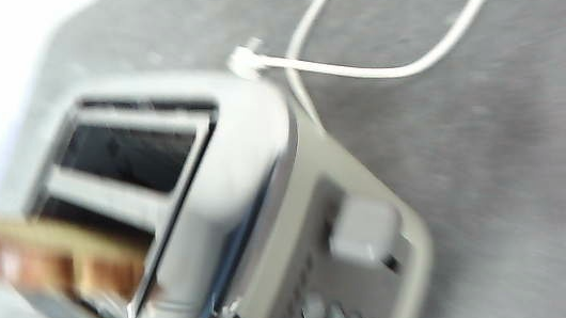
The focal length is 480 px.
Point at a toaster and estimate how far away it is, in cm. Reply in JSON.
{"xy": [265, 223], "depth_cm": 20.1}
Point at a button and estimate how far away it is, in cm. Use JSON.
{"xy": [313, 301], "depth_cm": 23.1}
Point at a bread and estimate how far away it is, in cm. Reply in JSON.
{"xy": [37, 255], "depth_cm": 21.2}
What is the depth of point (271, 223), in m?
0.202
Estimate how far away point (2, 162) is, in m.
0.969
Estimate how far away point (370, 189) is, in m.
0.261
